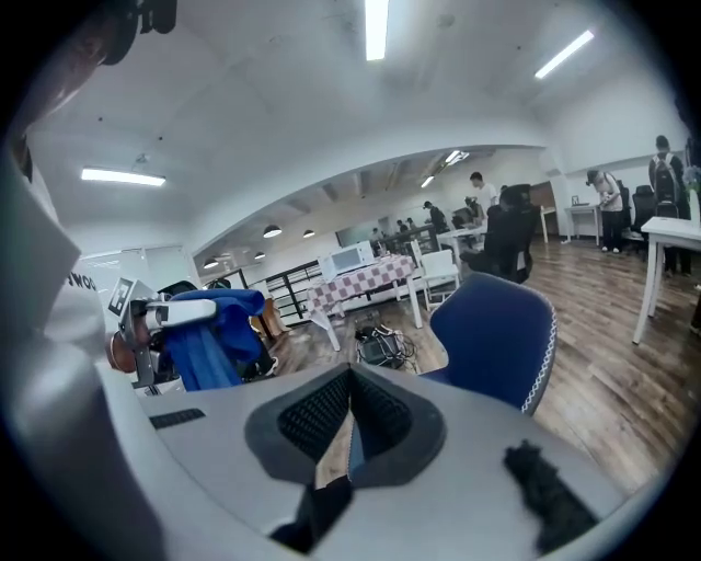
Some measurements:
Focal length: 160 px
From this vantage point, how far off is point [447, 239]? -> 242 centimetres
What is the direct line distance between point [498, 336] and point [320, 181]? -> 273 centimetres
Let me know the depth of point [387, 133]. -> 205 centimetres
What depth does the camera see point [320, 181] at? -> 229 centimetres
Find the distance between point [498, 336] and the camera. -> 29 centimetres
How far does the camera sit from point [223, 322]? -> 18 centimetres
